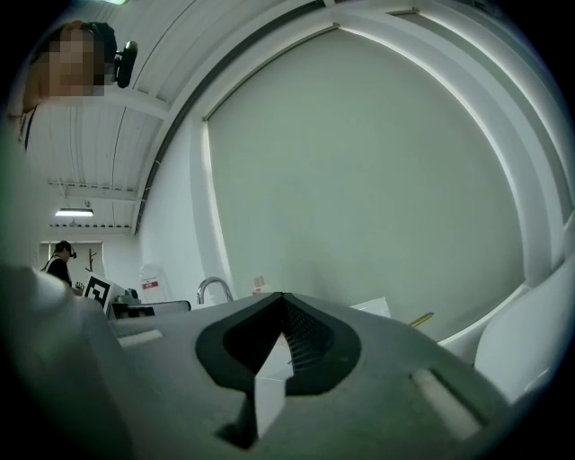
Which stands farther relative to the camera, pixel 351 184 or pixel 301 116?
pixel 301 116

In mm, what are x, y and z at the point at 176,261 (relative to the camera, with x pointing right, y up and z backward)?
(-896, -269, -899)

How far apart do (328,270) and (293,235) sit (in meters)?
0.207

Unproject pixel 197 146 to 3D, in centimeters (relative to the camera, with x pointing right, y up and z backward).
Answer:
(-74.2, 67.5, -89.3)

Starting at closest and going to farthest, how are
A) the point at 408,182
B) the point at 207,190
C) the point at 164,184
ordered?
the point at 408,182, the point at 207,190, the point at 164,184

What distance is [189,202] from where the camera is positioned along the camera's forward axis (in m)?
0.763

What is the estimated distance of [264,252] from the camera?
2.177ft

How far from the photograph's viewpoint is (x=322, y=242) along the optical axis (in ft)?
1.722

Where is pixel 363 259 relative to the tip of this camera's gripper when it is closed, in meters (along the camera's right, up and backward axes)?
(0.284, -0.058, -0.343)

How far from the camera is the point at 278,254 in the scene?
622 millimetres

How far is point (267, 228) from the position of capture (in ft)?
2.148

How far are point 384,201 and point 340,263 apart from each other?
279 mm

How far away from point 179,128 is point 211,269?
1578 mm

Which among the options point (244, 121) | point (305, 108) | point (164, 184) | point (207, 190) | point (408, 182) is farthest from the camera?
point (164, 184)

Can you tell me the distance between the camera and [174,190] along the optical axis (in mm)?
922

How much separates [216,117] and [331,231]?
138.4cm

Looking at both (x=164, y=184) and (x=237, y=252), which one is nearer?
(x=237, y=252)

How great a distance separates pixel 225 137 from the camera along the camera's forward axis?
0.851 m

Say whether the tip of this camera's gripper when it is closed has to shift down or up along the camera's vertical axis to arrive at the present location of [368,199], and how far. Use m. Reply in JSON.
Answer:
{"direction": "up", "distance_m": 0.157}

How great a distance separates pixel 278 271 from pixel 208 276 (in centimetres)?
42.1

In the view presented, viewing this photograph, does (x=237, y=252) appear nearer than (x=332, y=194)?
No

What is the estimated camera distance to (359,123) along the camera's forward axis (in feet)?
1.421

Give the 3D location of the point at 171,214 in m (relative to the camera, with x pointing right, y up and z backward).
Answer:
(-0.995, 0.124, -0.947)

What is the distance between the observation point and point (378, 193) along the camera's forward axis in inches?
16.57

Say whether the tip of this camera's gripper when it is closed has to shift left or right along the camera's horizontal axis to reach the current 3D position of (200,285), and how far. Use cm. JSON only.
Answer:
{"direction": "left", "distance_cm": 28.6}

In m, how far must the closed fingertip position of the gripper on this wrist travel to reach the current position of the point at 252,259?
0.637

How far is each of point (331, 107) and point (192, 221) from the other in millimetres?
970
